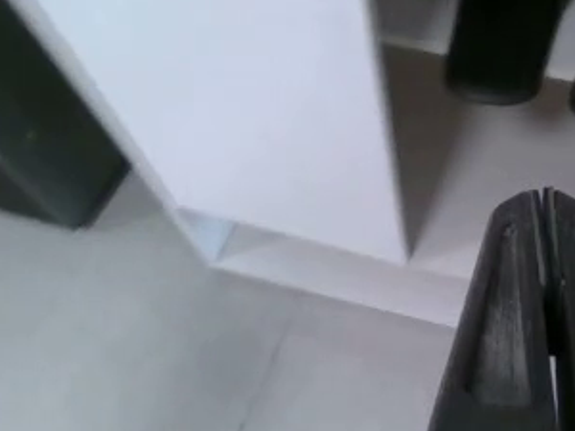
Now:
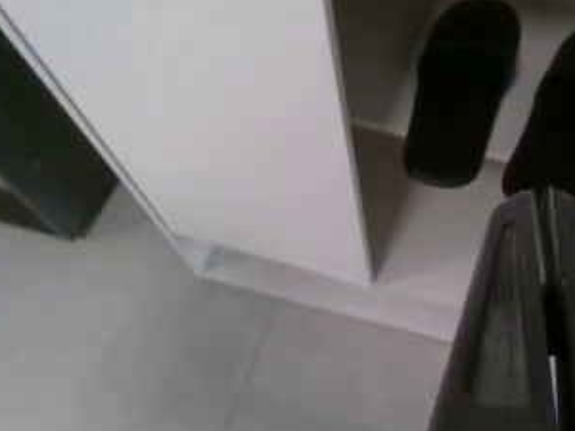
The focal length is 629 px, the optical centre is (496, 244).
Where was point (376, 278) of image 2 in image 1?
[412, 254]
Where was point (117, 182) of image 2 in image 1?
[128, 166]
